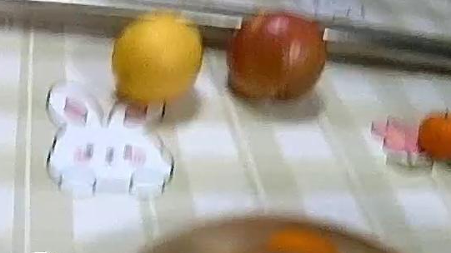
[request] If the right half of the photo were blacked out, could you still see the yellow citrus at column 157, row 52?
[reply] Yes
[request] For someone facing the lens head-on, which arm, left or right, could reach the yellow citrus without crossing their body?
[reply] Right
